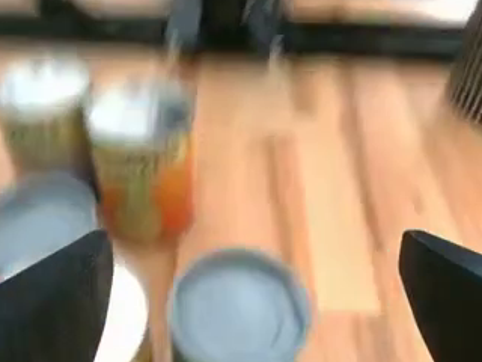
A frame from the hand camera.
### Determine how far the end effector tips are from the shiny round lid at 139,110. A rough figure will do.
20 centimetres

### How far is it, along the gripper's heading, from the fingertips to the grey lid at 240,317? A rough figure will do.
9 centimetres

